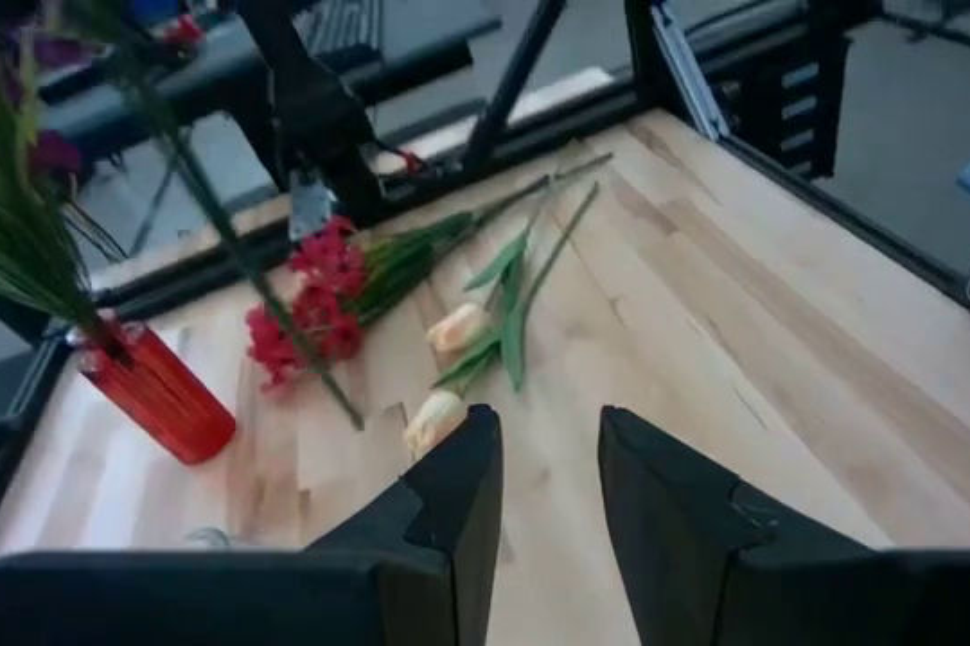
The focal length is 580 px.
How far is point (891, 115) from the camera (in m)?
1.888
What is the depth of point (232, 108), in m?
0.838
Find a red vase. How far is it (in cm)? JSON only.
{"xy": [128, 361], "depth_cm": 40.7}
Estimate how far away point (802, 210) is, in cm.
46.9
